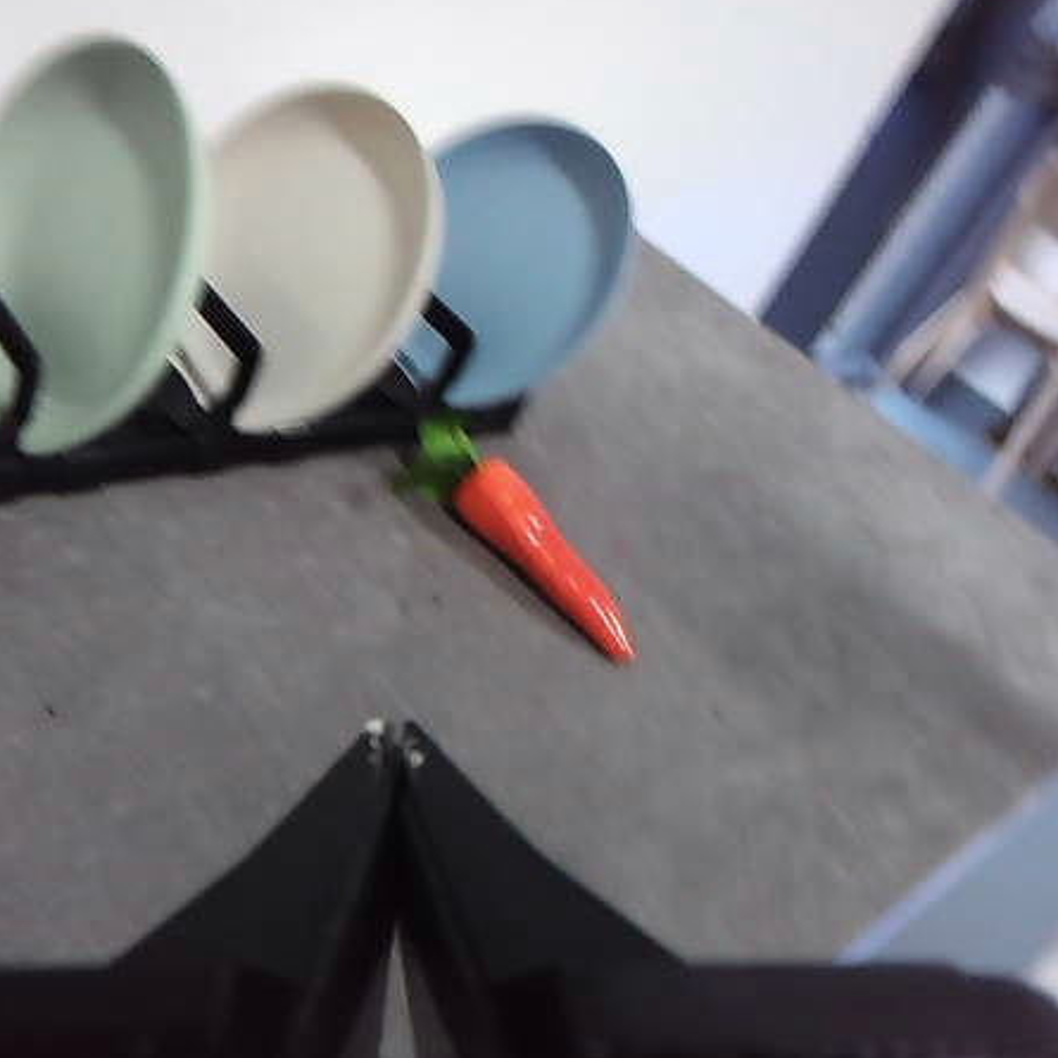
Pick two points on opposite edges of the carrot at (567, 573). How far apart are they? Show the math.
Real span ≈ 13.2 cm
Edge pixels: (469, 475), (634, 640)
Span in the image = √((634 − 469)² + (640 − 475)²) = 233 px
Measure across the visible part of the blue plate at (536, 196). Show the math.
Real span ≈ 17.9 cm
Edge pixels: (531, 385), (536, 121)
Span in the image = √((536 − 531)² + (385 − 121)²) = 264 px
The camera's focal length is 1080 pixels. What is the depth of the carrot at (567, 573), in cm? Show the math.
Distance = focal length × real span ÷ span in the image = 1080 × 13.2 ÷ 233 = 61.2 cm
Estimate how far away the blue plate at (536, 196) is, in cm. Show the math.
Distance = focal length × real span ÷ span in the image = 1080 × 17.9 ÷ 264 = 73.2 cm
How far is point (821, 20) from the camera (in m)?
1.317
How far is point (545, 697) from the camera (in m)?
0.551
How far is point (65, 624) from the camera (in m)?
0.480
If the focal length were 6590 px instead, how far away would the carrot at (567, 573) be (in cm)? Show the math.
Distance = focal length × real span ÷ span in the image = 6590 × 13.2 ÷ 233 = 373.3 cm
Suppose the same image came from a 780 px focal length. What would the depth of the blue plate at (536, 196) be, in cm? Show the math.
Distance = focal length × real span ÷ span in the image = 780 × 17.9 ÷ 264 = 52.9 cm
